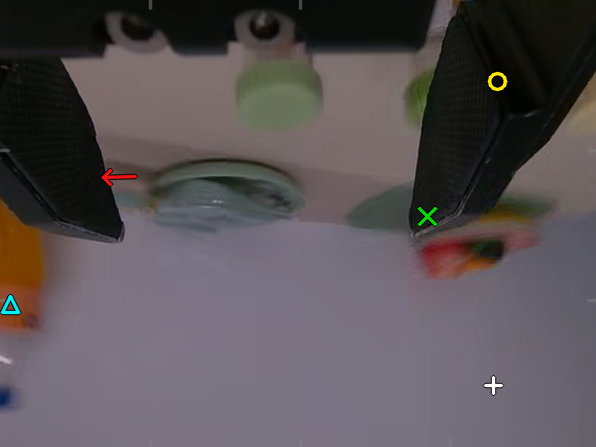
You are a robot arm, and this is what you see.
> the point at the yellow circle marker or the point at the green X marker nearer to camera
The point at the yellow circle marker
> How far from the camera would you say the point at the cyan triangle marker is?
Approx. 17.2 inches
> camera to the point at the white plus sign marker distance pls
Approx. 30.7 inches
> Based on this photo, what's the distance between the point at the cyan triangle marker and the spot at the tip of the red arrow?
Approx. 16.8 inches
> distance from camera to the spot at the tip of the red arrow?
Approx. 3.7 inches
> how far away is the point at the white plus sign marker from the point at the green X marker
Approx. 32.1 inches
